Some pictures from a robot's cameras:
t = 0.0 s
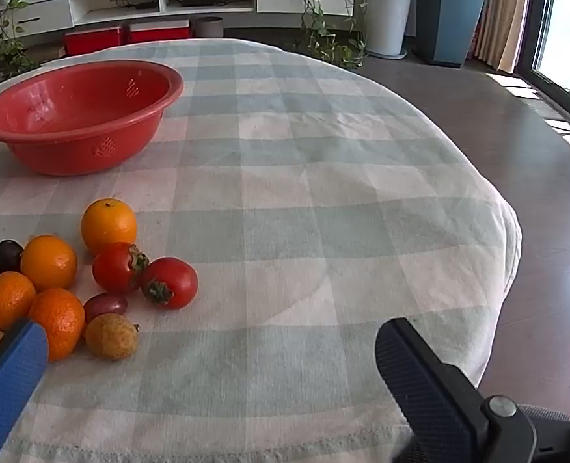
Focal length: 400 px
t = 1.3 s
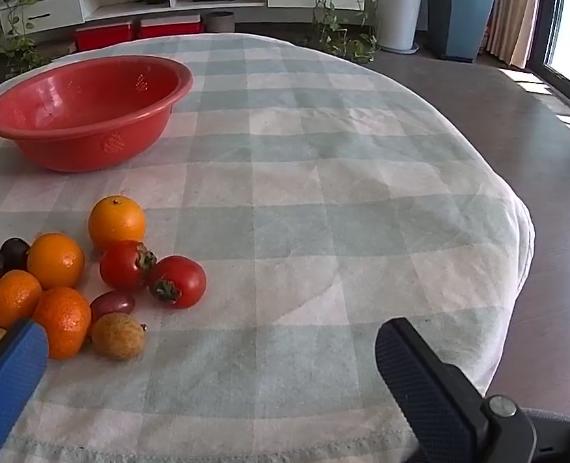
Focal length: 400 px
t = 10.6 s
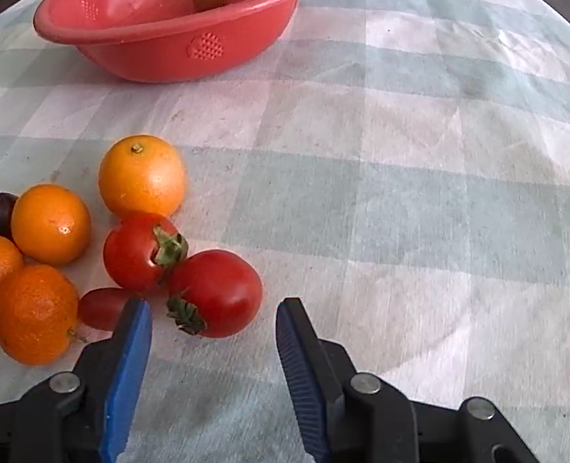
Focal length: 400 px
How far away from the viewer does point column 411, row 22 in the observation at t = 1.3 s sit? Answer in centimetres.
The z-distance from the camera to point column 411, row 22 in the observation at t = 1.3 s is 190.8 centimetres.
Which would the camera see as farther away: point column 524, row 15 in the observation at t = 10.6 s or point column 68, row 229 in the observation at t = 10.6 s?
Comparing point column 68, row 229 in the observation at t = 10.6 s and point column 524, row 15 in the observation at t = 10.6 s, the more distant object is point column 524, row 15 in the observation at t = 10.6 s.
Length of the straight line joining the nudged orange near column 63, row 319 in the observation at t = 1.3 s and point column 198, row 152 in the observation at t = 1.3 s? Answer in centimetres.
The distance separating the nudged orange near column 63, row 319 in the observation at t = 1.3 s and point column 198, row 152 in the observation at t = 1.3 s is roughly 20.3 centimetres.
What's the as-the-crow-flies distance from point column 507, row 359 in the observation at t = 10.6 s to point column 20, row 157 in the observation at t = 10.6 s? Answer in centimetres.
Going straight from point column 507, row 359 in the observation at t = 10.6 s to point column 20, row 157 in the observation at t = 10.6 s covers 27.6 centimetres.
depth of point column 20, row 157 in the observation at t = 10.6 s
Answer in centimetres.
The distance between the lens and point column 20, row 157 in the observation at t = 10.6 s is 20.4 centimetres.
